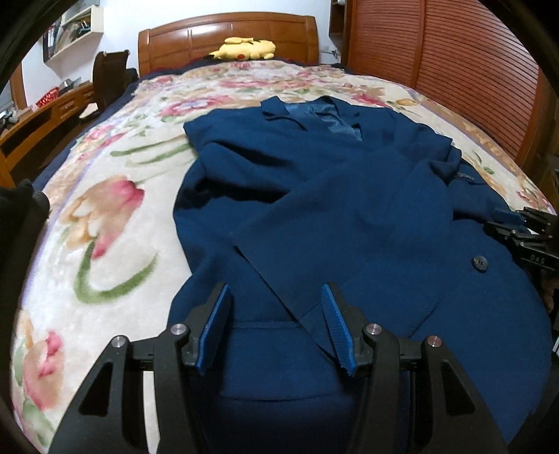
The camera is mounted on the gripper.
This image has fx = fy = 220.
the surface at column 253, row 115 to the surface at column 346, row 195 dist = 28 cm
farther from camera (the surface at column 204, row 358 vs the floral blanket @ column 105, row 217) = the floral blanket @ column 105, row 217
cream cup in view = no
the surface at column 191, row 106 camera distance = 46 cm
